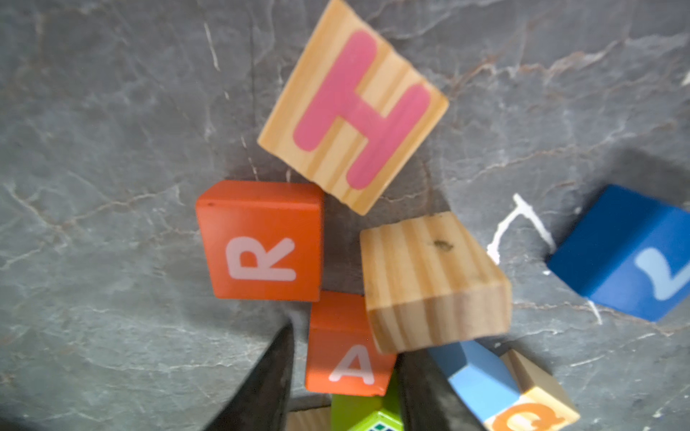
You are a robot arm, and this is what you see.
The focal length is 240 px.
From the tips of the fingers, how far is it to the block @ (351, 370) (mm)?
15mm.
